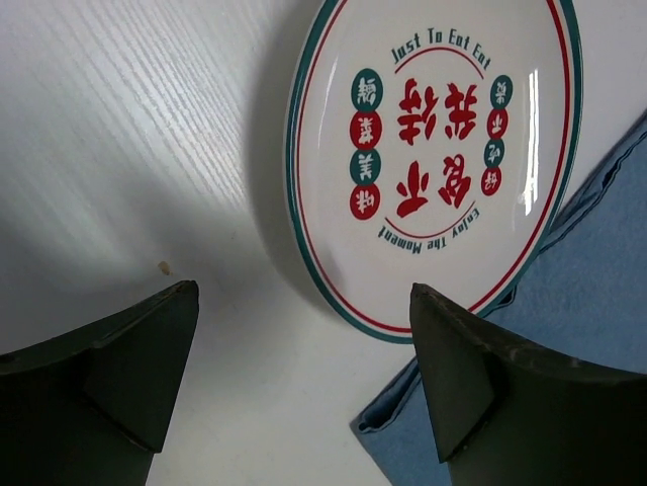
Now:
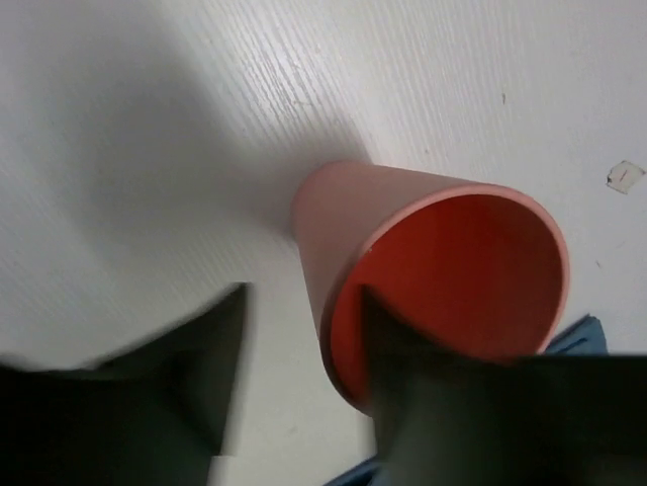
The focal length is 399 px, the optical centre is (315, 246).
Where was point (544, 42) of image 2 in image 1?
out of view
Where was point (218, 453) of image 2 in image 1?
on the gripper
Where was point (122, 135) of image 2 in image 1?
out of view
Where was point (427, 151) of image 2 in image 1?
out of view
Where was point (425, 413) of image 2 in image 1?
on the gripper
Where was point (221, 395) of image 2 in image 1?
on the gripper
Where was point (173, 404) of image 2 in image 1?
on the gripper
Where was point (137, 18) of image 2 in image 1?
out of view
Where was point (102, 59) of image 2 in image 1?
out of view
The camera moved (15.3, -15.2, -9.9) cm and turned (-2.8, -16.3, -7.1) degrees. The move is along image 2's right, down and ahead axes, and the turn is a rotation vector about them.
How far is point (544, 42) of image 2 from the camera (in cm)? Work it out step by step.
In image 1: out of view, so can't triangulate
Depth by eye ≈ 23.7 cm
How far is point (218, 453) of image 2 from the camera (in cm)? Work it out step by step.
In image 1: it moves with the camera, so can't triangulate
Depth by eye ≈ 9.8 cm
